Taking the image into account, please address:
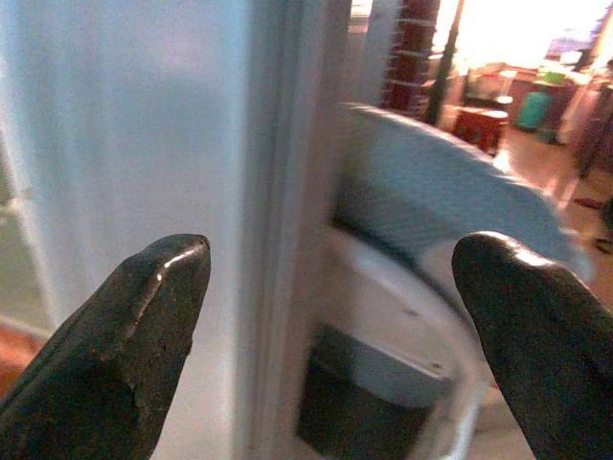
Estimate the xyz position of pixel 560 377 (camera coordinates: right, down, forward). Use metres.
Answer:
(0.042, 0.025, 0.064)

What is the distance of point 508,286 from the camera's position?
7.8 cm

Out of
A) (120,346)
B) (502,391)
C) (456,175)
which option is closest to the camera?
(120,346)

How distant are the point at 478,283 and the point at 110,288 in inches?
3.07

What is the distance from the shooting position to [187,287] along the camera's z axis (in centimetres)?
8.1

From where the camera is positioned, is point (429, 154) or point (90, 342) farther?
point (429, 154)

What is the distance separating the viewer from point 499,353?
0.265 ft

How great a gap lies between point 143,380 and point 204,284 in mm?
33

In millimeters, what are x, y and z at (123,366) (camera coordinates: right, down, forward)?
(-27, 21, 58)

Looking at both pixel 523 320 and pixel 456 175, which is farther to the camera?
pixel 456 175

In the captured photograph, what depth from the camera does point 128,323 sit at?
6.1 cm

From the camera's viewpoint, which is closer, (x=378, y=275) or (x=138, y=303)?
(x=138, y=303)

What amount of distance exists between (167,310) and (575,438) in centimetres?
7.2

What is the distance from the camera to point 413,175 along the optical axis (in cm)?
31.2

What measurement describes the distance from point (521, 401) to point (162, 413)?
6.8 centimetres

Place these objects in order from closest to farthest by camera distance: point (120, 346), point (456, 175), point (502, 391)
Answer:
point (120, 346) < point (502, 391) < point (456, 175)

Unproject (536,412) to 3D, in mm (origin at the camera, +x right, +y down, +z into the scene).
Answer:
(41, 33, 69)

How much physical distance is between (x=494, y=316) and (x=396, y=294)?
0.847 ft

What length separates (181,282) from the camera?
7.9 cm

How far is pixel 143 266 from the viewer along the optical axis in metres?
0.075

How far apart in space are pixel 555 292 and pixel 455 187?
0.821 ft

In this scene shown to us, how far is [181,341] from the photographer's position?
0.078m

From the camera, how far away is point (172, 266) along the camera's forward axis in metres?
0.077
